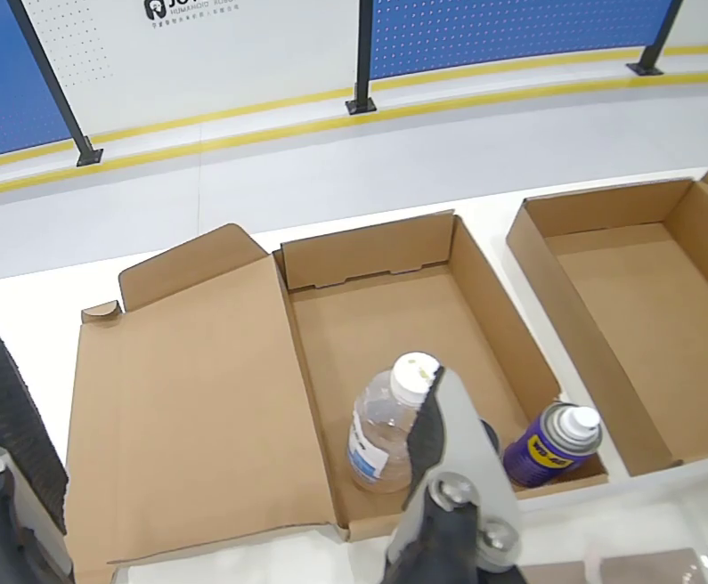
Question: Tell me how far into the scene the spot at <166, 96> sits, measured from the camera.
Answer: 2.14 metres

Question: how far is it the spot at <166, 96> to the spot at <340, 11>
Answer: 0.91 metres

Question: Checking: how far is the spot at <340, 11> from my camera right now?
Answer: 2.11 metres

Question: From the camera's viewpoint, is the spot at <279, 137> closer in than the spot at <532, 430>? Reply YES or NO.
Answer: NO

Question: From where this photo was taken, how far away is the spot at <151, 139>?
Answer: 2.27 metres

